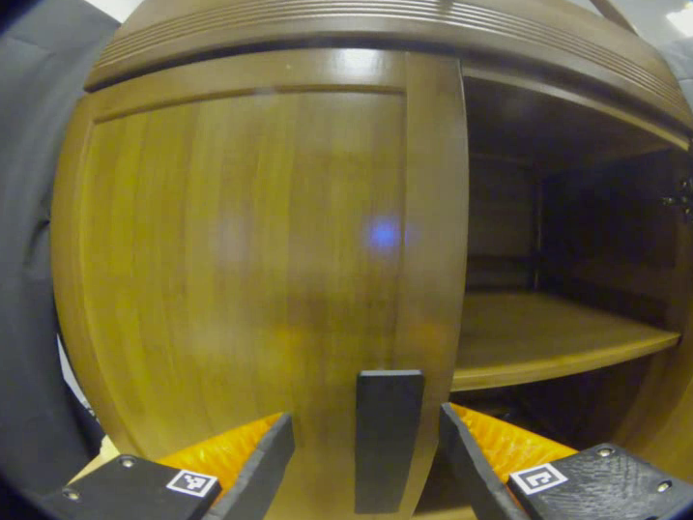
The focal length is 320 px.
Operator: how far away is the spot at (418, 269) from the camera in this shot
Use meters.
Robot: The spot at (418, 269) sits about 0.134 metres away.
Operator: How far off is the spot at (323, 369) from whoever took this picture? Use meters.
Robot: It's about 0.141 metres away.
Operator: Compare the depth of the spot at (526, 170) and the spot at (250, 216); which is closer to the camera?
Robot: That's the spot at (250, 216).
